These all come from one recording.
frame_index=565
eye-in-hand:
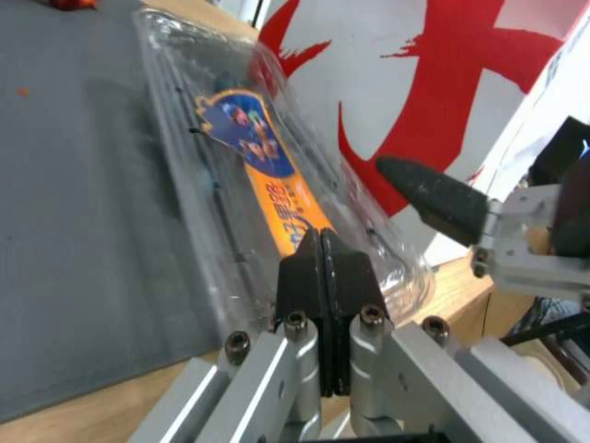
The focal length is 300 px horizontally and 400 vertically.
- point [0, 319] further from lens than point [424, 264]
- no
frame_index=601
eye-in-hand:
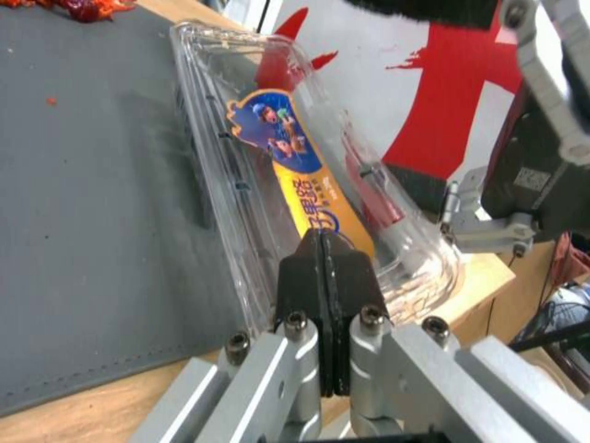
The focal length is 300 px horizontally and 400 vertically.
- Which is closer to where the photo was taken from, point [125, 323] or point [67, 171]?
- point [125, 323]
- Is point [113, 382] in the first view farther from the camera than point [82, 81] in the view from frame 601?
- no
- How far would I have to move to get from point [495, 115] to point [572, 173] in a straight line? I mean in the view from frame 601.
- 11.6 centimetres
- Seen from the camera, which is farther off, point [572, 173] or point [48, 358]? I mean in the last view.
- point [572, 173]
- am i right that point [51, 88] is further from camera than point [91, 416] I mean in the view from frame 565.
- yes
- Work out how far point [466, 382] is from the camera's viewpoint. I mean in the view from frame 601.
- 6.1 centimetres
